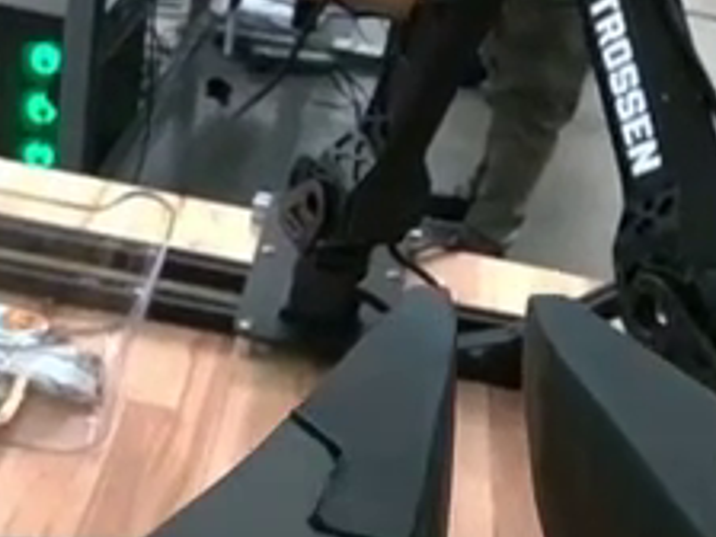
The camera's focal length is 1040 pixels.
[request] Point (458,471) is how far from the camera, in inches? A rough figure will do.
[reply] It's about 29 inches away.
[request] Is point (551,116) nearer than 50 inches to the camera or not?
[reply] No.
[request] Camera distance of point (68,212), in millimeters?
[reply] It's 894 millimeters away.
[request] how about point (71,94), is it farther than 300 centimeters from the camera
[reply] No.
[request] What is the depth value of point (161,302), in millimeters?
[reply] I'd estimate 820 millimeters.
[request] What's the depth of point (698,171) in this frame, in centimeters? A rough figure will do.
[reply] The camera is 48 centimeters from point (698,171).
